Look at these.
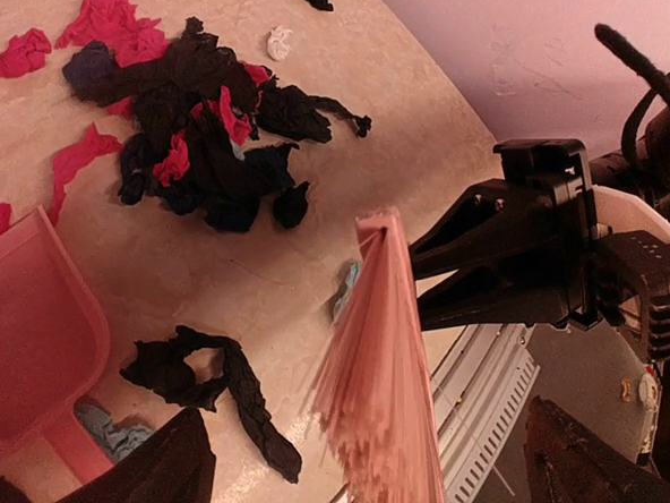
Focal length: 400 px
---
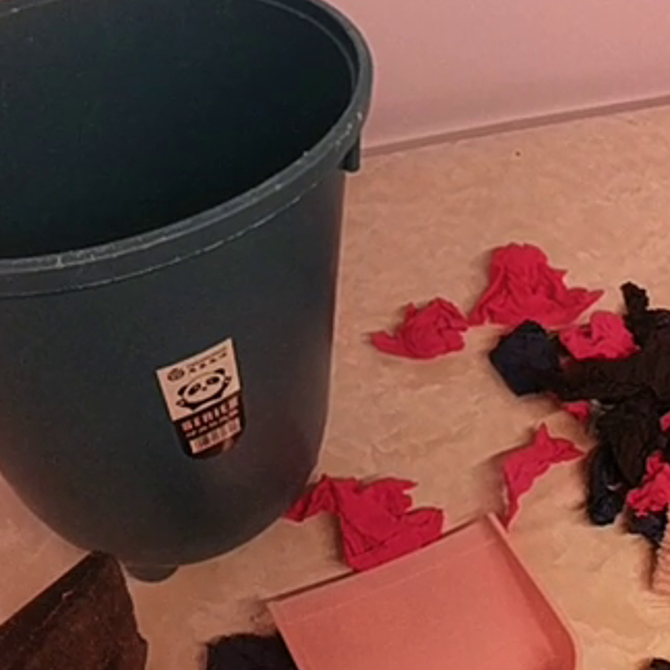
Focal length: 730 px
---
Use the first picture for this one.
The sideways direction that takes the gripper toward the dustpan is left.
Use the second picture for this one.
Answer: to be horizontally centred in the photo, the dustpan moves left.
